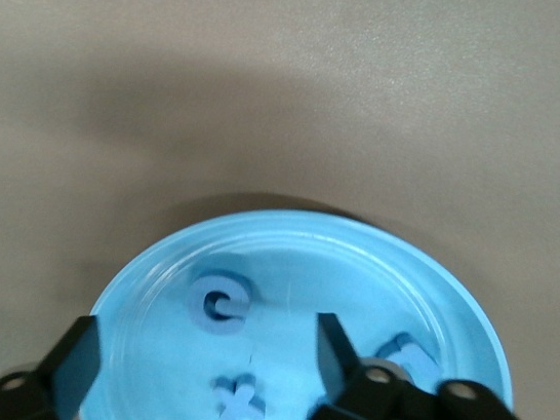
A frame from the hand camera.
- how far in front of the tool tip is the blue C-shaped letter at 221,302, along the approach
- Approx. 0.028 m.
